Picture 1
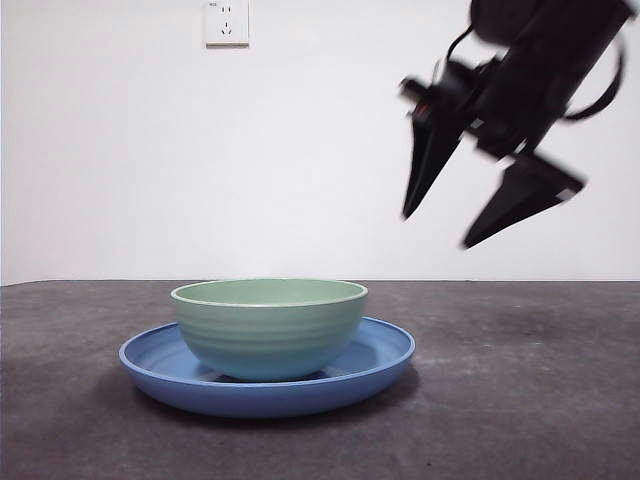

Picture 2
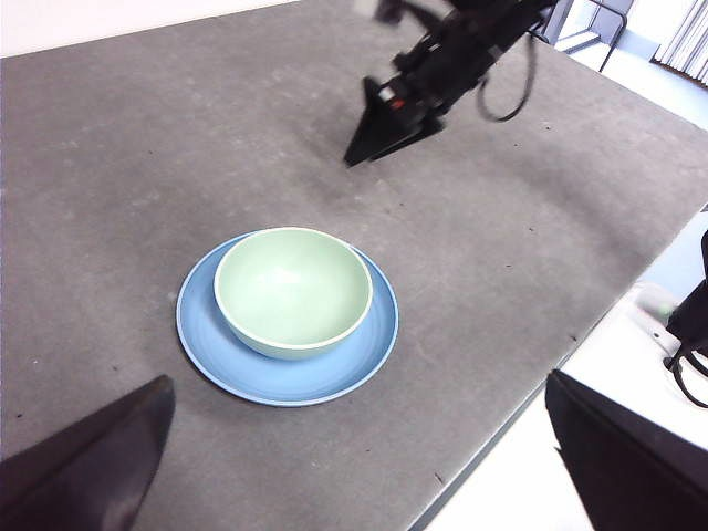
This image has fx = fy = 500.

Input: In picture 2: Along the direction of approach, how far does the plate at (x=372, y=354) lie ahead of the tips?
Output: Around 29.4 cm
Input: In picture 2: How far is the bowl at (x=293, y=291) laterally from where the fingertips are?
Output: Left: 7.0 cm
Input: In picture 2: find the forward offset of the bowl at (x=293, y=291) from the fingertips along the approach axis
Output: Around 35.8 cm
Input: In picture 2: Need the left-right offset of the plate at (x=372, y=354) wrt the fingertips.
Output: Right: 0.8 cm
